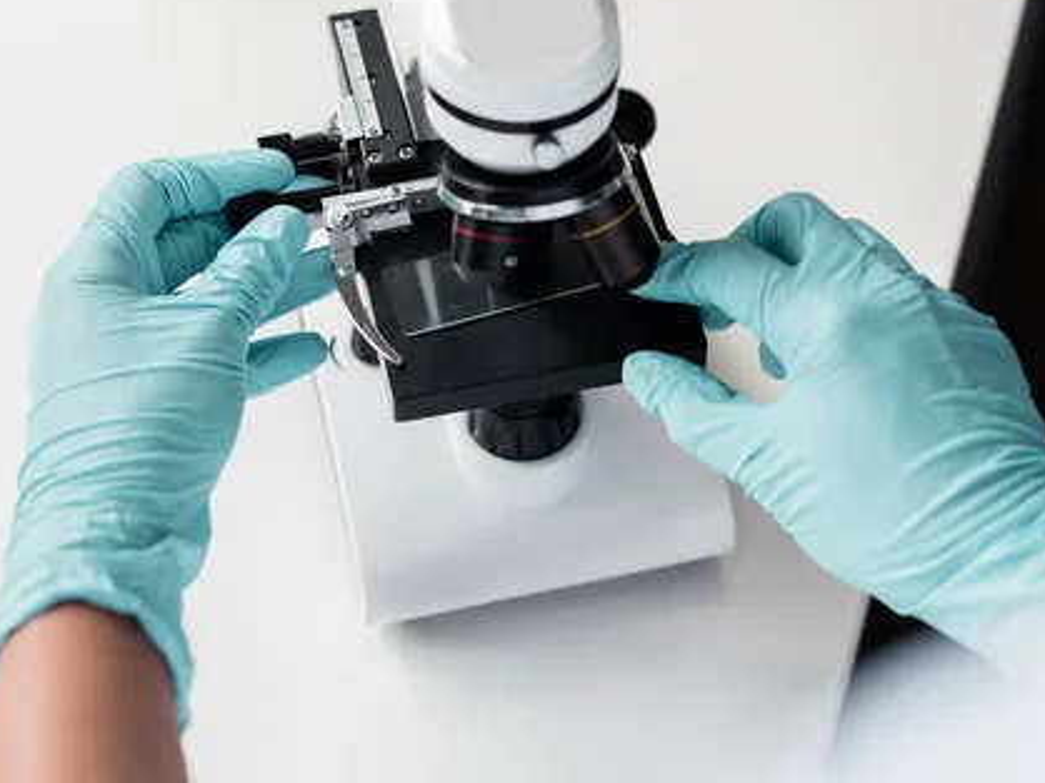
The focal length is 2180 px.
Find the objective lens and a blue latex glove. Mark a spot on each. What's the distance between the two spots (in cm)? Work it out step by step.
Objective lens: at (618, 241), depth ~ 73.5 cm
Blue latex glove: at (901, 441), depth ~ 74.5 cm
Gap across the image ~ 11.8 cm
Depth gap = 74.5 - 73.5 = 1.0 cm
Total distance = sqrt(gap across the image**2 + depth gap**2) = sqrt(11.8**2 + 1.0**2) = 11.8 cm
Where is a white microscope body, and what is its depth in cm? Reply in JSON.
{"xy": [436, 466], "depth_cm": 84.5}
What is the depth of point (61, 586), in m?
0.680
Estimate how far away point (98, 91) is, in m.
1.015
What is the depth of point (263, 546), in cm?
86.4
